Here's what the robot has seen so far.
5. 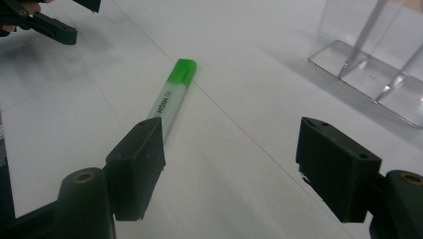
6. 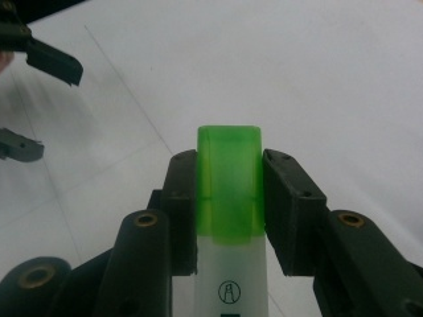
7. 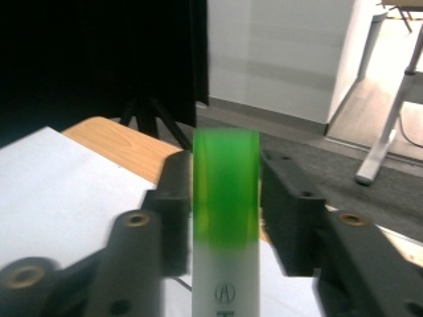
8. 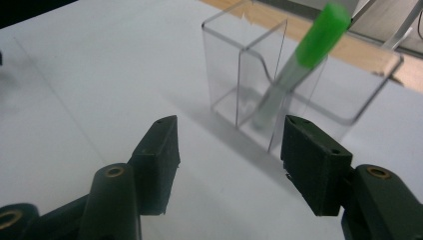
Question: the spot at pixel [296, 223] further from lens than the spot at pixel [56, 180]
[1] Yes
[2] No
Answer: [2]

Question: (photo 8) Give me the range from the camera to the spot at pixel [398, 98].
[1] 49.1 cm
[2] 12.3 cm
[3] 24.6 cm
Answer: [3]

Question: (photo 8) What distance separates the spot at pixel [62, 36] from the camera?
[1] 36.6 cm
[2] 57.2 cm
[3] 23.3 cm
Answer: [1]

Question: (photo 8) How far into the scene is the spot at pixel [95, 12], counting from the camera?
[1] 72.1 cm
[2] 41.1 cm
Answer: [2]

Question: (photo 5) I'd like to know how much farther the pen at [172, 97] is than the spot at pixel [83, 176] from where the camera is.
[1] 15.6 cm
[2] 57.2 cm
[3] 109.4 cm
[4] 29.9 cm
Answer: [1]

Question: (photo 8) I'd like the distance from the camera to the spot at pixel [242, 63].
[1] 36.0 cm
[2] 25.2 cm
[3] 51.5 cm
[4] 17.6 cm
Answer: [4]

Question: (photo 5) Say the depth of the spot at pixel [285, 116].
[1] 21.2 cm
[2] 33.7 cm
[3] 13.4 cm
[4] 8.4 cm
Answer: [1]

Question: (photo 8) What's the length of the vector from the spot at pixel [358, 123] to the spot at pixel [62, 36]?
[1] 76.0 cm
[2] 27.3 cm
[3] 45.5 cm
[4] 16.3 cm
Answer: [3]

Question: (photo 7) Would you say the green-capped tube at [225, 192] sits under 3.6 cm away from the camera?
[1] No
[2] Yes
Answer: [1]

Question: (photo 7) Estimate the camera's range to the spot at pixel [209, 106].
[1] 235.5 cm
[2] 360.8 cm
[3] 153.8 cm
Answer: [3]

